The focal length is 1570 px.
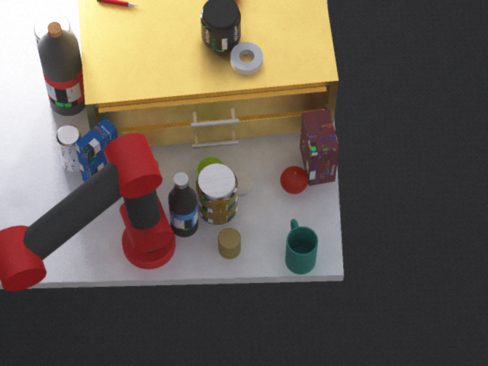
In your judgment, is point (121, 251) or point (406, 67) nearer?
point (121, 251)

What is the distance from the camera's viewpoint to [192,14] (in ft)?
11.146

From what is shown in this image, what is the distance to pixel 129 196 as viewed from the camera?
303.8 centimetres

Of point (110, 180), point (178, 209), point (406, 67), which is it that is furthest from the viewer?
point (406, 67)

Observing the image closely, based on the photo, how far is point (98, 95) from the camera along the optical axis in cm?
331.2

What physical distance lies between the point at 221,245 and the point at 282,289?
3.420ft

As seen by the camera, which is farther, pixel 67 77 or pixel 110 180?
pixel 67 77

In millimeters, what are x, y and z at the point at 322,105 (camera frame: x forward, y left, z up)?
(3398, -169, 167)

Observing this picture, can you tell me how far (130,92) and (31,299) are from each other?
1198 mm

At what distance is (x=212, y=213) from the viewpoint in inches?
132.40

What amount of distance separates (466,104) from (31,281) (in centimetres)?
196.2

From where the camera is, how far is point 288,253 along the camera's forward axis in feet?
10.860

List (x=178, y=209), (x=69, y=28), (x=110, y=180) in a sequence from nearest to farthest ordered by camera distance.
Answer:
(x=110, y=180) → (x=178, y=209) → (x=69, y=28)

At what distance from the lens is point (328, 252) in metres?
3.396

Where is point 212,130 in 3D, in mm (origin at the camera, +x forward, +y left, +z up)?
(3444, 69, 116)

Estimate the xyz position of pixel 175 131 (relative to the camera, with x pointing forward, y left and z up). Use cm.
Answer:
(343.2, 14.9, 11.2)

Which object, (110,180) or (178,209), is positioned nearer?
(110,180)

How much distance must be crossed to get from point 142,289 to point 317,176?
107.3cm

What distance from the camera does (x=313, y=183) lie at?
11.337 feet

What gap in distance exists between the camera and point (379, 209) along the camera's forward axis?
4.462m

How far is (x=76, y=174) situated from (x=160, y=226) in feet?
1.045

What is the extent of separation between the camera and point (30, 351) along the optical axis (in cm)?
427.6

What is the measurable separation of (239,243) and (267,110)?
29.6 centimetres
